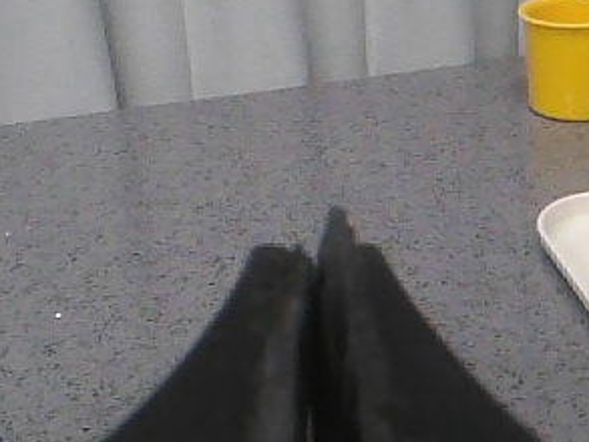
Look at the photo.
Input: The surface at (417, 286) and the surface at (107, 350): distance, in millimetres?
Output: 148 mm
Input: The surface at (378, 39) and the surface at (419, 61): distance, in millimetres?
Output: 39 mm
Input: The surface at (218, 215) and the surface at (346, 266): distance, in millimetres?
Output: 465 mm
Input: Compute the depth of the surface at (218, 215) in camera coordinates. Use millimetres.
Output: 576 mm, roughly.
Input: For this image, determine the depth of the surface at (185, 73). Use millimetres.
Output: It's 757 mm away.
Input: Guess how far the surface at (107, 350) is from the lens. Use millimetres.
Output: It's about 464 mm away.
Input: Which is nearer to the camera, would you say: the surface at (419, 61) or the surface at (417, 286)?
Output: Closer: the surface at (417, 286)
